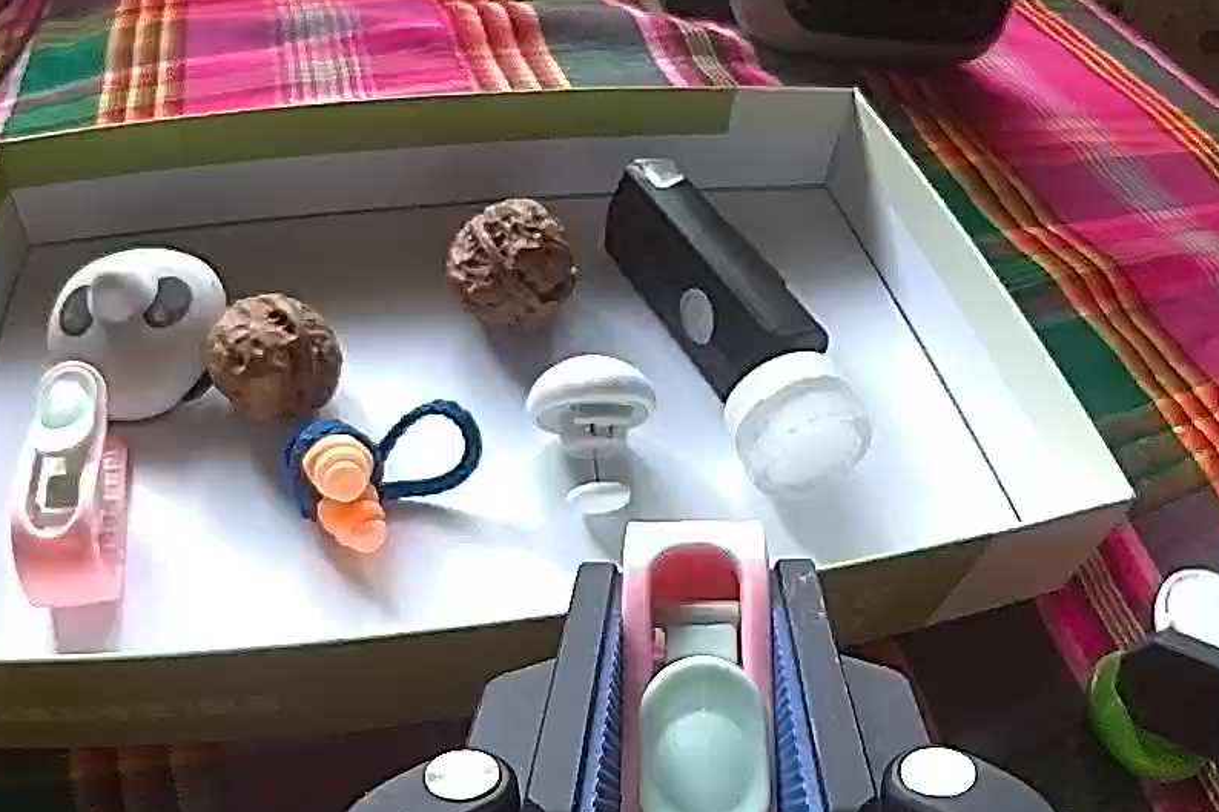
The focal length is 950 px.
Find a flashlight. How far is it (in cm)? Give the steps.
Location: (730, 312)
Edges: (684, 351), (787, 287)
Apparent size = sqrt((787 - 684)^2 + (351 - 287)^2) = 121 px
Real size ≈ 2.8 cm
Distance from the camera = focal length * real size / apparent size = 950 * 2.8 / 121 = 22.0 cm
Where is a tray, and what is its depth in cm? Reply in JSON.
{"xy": [1003, 382], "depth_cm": 20.9}
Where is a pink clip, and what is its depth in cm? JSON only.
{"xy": [697, 709], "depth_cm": 10.4}
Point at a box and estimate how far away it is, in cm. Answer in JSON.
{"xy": [447, 683], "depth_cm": 14.1}
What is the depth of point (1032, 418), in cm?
19.9
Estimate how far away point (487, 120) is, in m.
0.233
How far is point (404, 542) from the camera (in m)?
0.178
